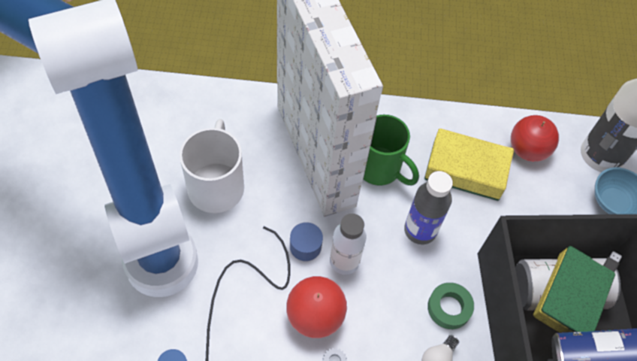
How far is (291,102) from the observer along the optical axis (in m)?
0.994

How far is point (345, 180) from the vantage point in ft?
3.054

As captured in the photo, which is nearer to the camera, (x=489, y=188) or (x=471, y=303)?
(x=471, y=303)

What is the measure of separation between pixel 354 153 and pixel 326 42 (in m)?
0.151

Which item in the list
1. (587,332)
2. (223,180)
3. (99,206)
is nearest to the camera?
(587,332)

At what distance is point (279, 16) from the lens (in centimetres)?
90.8

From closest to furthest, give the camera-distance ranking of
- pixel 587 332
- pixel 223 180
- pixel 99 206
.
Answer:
pixel 587 332
pixel 223 180
pixel 99 206

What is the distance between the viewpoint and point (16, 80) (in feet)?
3.594

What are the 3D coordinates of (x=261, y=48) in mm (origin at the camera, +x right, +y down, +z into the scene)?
(-180, -412, 2190)

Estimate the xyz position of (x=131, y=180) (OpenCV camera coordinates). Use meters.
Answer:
(-0.204, 0.000, 0.764)

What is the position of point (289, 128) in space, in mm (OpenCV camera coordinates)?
(-44, -79, 1055)

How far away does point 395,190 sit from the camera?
1.033 m

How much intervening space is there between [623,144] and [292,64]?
1.596 ft

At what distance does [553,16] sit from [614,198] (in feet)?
4.724

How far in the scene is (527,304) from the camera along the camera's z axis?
35.86 inches

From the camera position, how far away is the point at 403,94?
2.131 m

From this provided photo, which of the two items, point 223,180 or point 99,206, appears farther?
point 99,206

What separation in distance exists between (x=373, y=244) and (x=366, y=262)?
3.0cm

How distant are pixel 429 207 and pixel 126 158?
386mm

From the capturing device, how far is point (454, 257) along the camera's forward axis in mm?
985

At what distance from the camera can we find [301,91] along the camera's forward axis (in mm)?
914

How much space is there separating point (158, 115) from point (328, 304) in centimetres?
41.8
